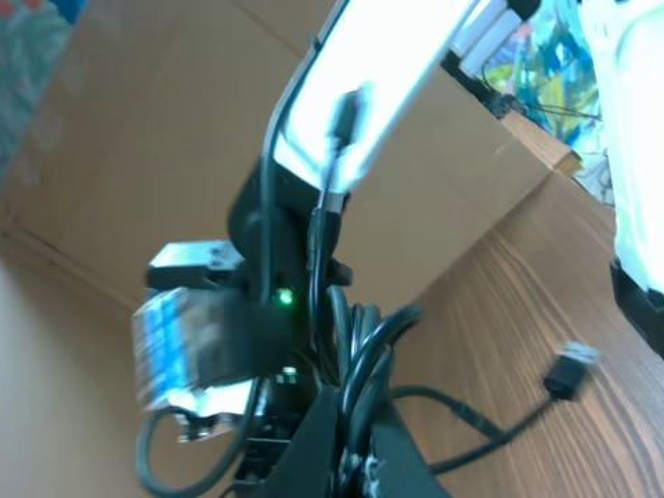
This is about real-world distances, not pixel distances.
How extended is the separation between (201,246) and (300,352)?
0.349 feet

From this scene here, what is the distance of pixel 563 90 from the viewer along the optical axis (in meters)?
2.22

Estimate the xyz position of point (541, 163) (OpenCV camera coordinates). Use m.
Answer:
(0.393, -0.159, 0.817)

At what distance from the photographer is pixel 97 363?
0.88 m

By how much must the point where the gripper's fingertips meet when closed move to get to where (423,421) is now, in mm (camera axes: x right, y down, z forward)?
(139, 234, 593)

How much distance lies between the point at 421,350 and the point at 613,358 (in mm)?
378

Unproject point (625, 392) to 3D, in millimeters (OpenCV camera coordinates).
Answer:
(305, 149, 444)

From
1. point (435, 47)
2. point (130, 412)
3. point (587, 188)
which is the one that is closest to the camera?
point (435, 47)

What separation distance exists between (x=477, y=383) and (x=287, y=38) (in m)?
0.63

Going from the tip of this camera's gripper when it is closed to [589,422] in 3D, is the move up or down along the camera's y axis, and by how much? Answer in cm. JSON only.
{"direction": "down", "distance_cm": 15.1}

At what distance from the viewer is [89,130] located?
85.2cm

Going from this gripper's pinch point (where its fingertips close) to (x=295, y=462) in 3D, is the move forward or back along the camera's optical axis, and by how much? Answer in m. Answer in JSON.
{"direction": "back", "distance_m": 0.033}

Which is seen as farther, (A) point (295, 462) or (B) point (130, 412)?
(B) point (130, 412)

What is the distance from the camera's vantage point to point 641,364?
450 millimetres

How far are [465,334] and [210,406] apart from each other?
19.60 inches

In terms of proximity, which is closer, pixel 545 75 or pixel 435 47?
pixel 435 47

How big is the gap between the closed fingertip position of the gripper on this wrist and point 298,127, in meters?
0.19

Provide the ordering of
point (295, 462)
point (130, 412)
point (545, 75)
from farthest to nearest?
1. point (545, 75)
2. point (130, 412)
3. point (295, 462)

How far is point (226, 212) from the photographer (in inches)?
35.86

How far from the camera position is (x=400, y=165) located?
0.84m

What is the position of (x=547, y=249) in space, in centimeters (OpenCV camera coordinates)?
(34.3, 0.1, 69.4)

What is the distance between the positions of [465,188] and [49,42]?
96.61 inches

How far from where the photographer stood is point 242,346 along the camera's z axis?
1.036 feet

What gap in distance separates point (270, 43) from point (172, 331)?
60.2cm

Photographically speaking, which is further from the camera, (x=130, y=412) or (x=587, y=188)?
(x=130, y=412)

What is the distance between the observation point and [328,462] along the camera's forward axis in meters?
0.06

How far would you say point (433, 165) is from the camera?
32.94 inches
